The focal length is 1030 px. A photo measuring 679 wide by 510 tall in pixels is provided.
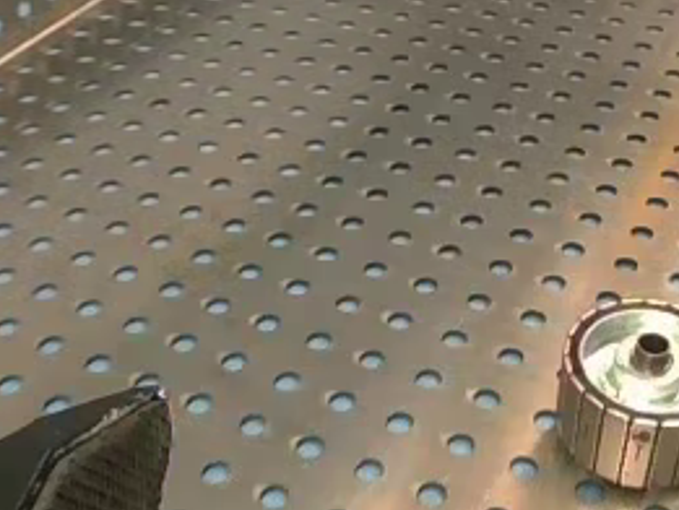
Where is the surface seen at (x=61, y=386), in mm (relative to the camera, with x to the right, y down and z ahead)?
(-70, 33, 263)

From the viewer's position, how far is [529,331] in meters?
0.266

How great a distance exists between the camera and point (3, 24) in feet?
1.277

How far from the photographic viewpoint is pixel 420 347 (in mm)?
265

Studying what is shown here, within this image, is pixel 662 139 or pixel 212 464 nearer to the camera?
pixel 212 464

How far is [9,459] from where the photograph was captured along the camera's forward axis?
0.273 ft

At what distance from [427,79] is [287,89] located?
0.050m

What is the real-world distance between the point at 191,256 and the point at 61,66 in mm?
124

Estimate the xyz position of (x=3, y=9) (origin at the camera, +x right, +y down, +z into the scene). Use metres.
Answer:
(-0.124, -0.091, 0.389)

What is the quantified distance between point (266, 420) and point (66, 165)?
0.129 metres

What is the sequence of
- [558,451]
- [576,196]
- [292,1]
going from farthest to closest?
[292,1], [576,196], [558,451]

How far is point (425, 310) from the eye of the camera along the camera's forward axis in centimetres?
27.5

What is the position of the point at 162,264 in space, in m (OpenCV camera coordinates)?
(-0.050, 0.003, 0.297)

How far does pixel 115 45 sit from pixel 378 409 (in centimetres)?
20.7

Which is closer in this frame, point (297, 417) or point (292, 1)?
point (297, 417)

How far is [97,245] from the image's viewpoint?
0.304 m

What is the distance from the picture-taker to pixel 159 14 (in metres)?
0.411

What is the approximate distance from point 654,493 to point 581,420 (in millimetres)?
24

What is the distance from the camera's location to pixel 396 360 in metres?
0.262

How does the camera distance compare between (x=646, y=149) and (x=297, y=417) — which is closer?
(x=297, y=417)

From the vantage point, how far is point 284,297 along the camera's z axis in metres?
0.284

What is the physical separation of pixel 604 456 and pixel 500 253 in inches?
3.19

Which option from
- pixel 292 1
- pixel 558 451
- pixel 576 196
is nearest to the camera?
pixel 558 451
